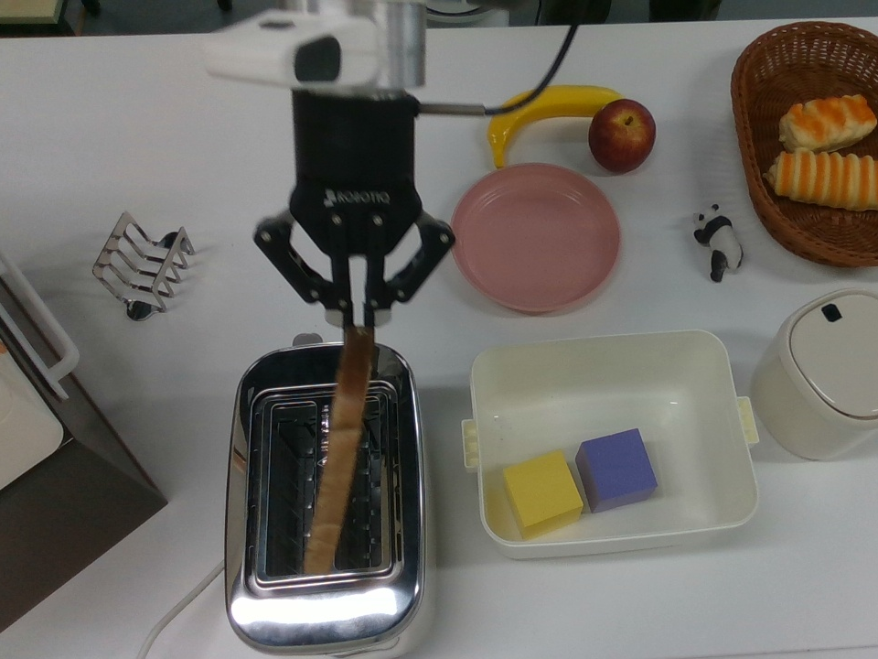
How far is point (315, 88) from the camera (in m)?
0.481
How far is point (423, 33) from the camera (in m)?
0.483
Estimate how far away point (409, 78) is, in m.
0.479
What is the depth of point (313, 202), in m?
0.513
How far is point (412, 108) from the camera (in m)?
0.500
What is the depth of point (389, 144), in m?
0.489
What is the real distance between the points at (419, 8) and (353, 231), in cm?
14.2
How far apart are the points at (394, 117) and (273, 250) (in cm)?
11.6
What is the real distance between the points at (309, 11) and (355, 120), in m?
0.063
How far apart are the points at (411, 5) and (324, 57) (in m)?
0.065
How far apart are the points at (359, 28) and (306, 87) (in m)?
0.060
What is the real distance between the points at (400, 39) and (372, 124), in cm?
5.0
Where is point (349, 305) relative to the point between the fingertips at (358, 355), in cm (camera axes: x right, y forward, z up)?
-0.1, -2.7, 3.4
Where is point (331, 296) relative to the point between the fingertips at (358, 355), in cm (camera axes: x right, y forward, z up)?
-1.3, -2.7, 4.0
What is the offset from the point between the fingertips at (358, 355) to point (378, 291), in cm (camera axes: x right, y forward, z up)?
1.8, -2.7, 4.3
